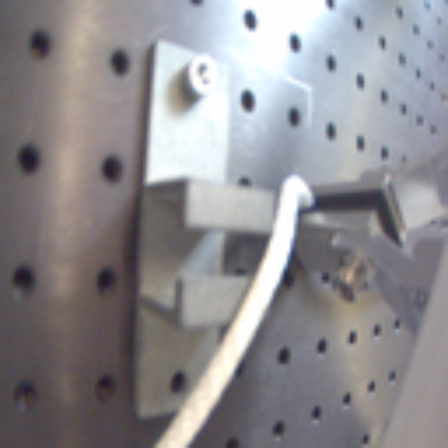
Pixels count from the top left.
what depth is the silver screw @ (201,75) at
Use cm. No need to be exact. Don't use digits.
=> eleven centimetres
